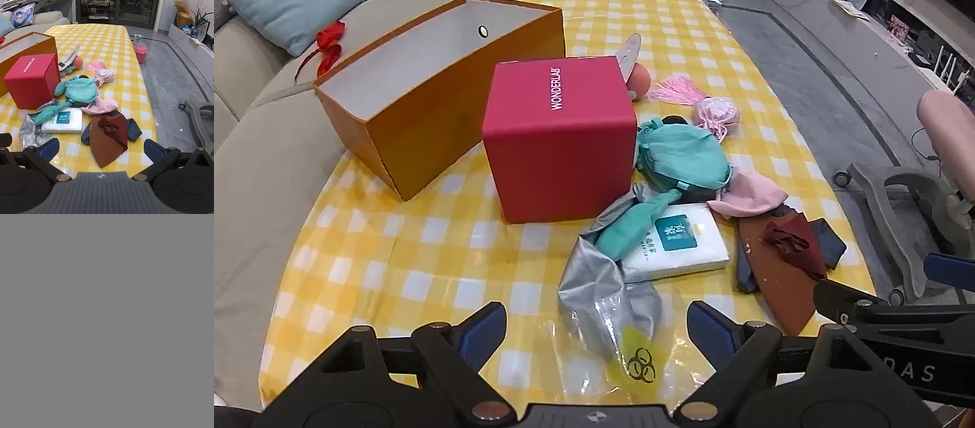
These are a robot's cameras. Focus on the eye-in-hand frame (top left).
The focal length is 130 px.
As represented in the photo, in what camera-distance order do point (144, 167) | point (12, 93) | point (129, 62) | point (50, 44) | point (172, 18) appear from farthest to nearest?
point (172, 18) > point (129, 62) > point (50, 44) > point (12, 93) > point (144, 167)

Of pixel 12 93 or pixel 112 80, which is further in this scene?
pixel 112 80

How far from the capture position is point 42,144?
258 mm

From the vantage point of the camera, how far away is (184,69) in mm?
1370

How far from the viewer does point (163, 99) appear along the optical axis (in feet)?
3.26

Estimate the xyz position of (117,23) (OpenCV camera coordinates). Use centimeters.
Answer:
(23.3, -175.2, 237.2)

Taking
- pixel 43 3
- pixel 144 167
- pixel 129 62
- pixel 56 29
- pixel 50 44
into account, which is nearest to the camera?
pixel 144 167

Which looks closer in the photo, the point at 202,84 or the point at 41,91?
the point at 41,91

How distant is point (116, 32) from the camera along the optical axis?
0.81 meters

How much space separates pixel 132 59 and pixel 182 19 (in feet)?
6.93

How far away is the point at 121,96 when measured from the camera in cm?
39.4

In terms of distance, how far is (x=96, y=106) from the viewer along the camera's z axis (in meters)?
0.34

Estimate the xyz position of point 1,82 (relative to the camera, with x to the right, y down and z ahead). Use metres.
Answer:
(-0.357, -0.086, 0.340)

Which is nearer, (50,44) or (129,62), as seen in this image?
(50,44)

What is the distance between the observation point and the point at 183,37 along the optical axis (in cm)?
171.2

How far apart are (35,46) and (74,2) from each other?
2.45m

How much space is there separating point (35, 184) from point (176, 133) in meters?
0.91

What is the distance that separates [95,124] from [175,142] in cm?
67.1

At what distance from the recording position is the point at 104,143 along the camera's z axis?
27.9 cm

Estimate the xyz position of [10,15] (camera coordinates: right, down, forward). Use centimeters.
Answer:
(-115.0, -113.2, 97.3)

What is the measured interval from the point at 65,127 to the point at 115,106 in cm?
12.9

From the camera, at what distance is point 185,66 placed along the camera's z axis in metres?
1.43

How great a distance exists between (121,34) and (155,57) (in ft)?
2.83
